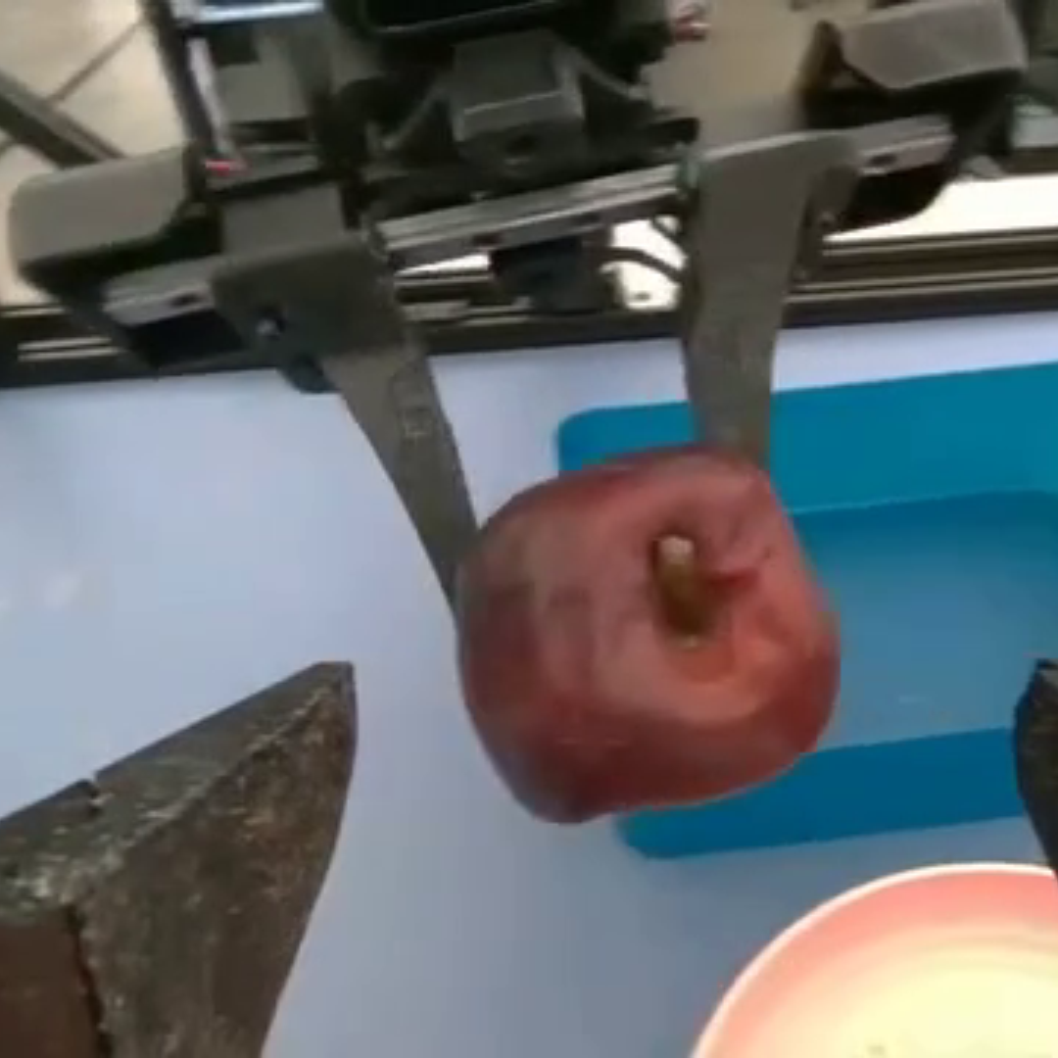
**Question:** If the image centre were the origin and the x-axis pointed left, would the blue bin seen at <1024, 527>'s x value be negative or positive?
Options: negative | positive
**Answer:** negative

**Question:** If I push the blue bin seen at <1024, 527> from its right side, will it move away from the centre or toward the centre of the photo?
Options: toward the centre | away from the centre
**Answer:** toward the centre

